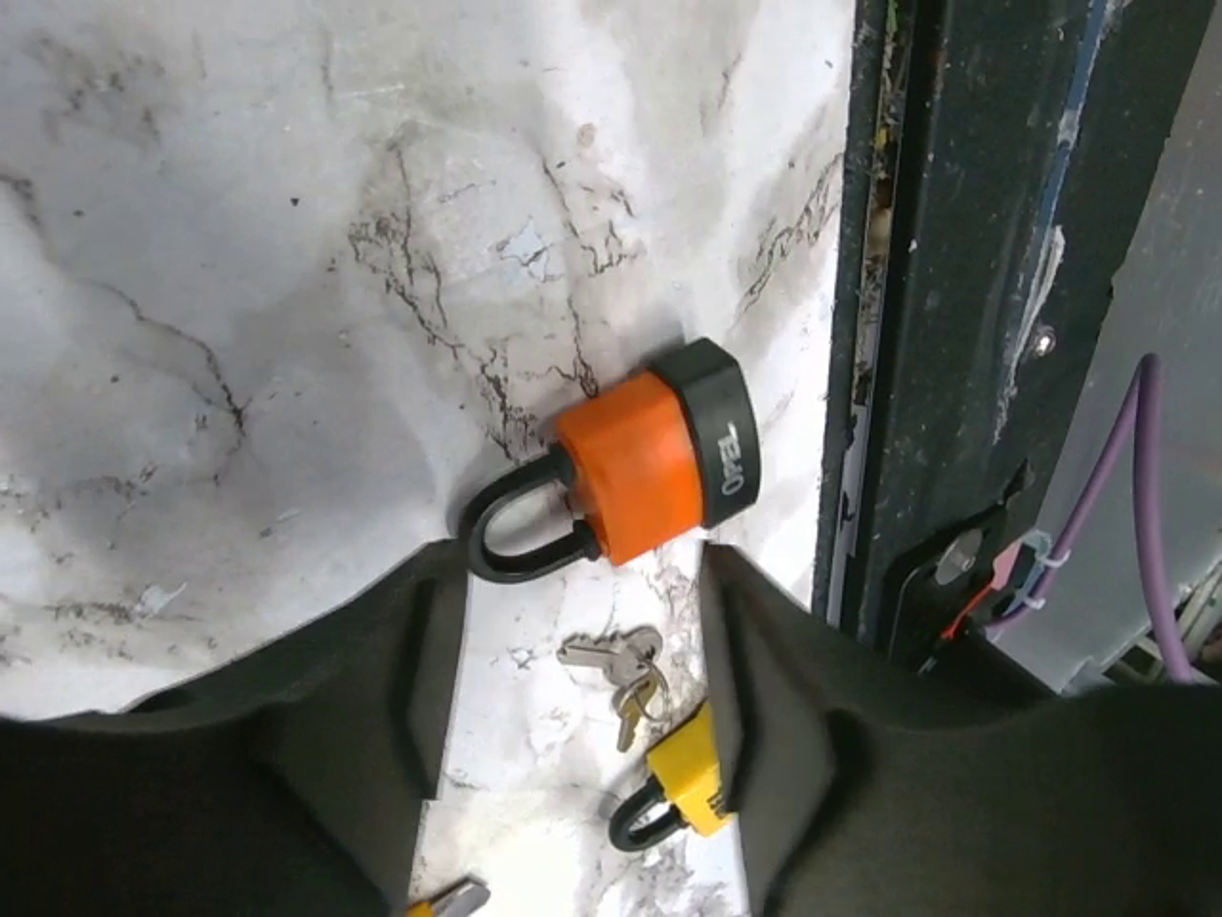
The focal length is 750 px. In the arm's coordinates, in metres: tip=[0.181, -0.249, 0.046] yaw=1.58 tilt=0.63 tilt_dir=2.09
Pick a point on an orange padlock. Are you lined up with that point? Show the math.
Orange padlock: pixel (655, 457)
Spot straight below the gripper: (509, 482)
Gap right in the picture ≈ 0.026 m
Gap up in the picture ≈ 0.009 m
Picture right, in the arm's axes = (cos(yaw), sin(yaw)) = (cos(1.58), sin(1.58)) = (-0.009, 1.000)
Picture up, in the arm's axes = (-sin(yaw), cos(yaw)) = (-1.000, -0.009)
Move = gap right × picture right + gap up × picture up = 0.026 × (-0.009, 1.000) + 0.009 × (-1.000, -0.009) = (-0.009, 0.026) m
Target = tip + move = (0.181, -0.249) + (-0.009, 0.026) = (0.172, -0.223) m
Length of the move = √((-0.009)² + 0.026²) = 0.028 m
Lined up (within 0.02 m)? 0.028 ≥ 0.02, so no
